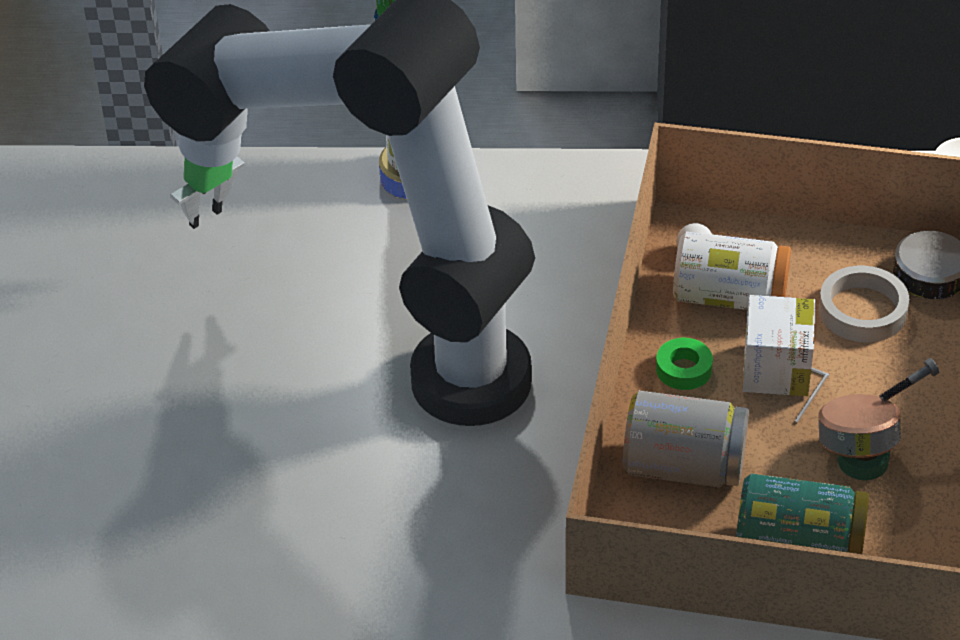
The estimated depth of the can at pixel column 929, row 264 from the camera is 2.59 metres.
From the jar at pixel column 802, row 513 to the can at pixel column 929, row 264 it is 0.44 metres.
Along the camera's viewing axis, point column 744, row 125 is 4.01 metres out.
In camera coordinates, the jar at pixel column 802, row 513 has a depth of 2.28 metres.
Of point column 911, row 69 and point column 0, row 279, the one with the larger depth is point column 911, row 69.
